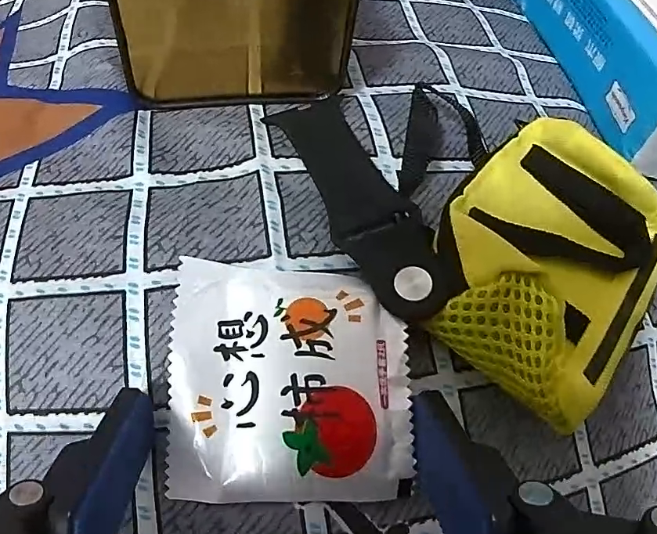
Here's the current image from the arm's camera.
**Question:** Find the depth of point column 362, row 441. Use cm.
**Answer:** 11.3 centimeters

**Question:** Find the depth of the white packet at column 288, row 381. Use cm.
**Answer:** 11.7 centimeters

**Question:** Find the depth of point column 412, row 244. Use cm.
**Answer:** 13.4 centimeters

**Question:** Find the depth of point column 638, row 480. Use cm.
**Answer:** 12.3 centimeters

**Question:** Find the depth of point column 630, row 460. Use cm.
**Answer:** 12.6 centimeters

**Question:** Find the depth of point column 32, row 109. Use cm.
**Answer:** 15.8 centimeters

